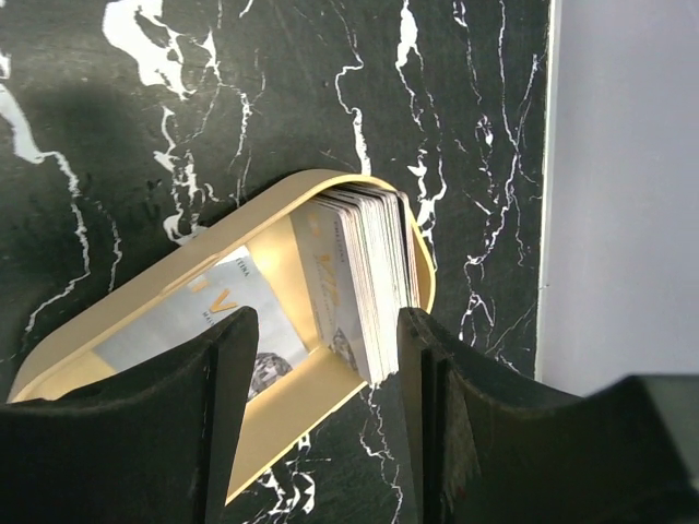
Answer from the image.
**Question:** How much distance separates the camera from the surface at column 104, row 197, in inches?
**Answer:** 6.8 inches.

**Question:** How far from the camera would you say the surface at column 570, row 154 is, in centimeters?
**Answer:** 32.1 centimeters.

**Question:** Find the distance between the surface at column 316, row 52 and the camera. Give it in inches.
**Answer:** 7.9 inches.

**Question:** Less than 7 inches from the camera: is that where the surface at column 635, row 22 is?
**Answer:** No.

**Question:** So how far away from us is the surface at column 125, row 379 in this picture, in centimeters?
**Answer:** 8.0 centimeters.

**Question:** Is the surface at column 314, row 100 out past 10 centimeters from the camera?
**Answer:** Yes.

